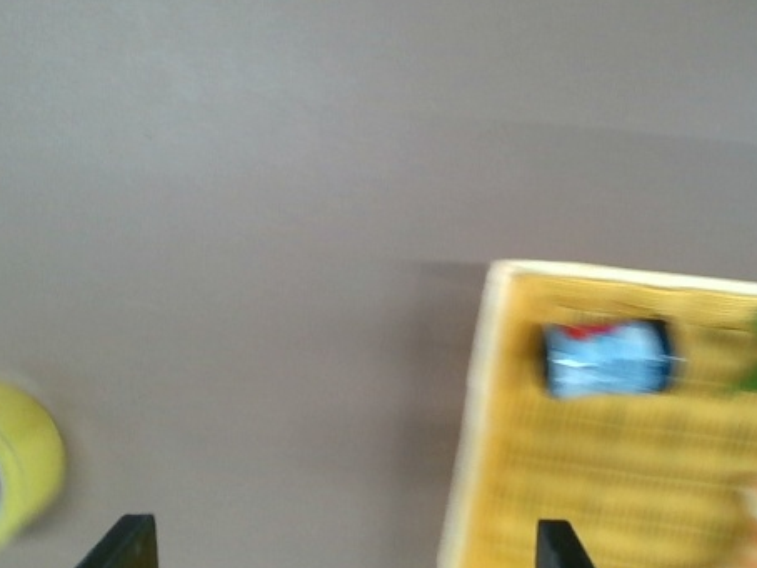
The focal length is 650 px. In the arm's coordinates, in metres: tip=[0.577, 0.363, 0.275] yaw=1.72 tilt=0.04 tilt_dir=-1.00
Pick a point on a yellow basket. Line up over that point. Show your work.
Yellow basket: pixel (642, 470)
Going straight down, the gripper lands at: (391, 330)
Offset right in the image ~ 0.175 m
Offset up in the image ~ -0.101 m
Image right, in the arm's axes = (cos(yaw), sin(yaw)) = (cos(1.72), sin(1.72)) = (-0.149, 0.989)
Image up, in the arm's axes = (-sin(yaw), cos(yaw)) = (-0.989, -0.149)
Move = offset right * image right + offset up * image up = 0.175 * (-0.149, 0.989) + (-0.101) * (-0.989, -0.149) = (0.074, 0.188) m
Target = tip + move = (0.577, 0.363) + (0.074, 0.188) = (0.651, 0.551) m
Length of the move = sqrt(0.074**2 + 0.188**2) = 0.202 m
Already lined up (within 0.02 m)? 0.202 >= 0.02, so no
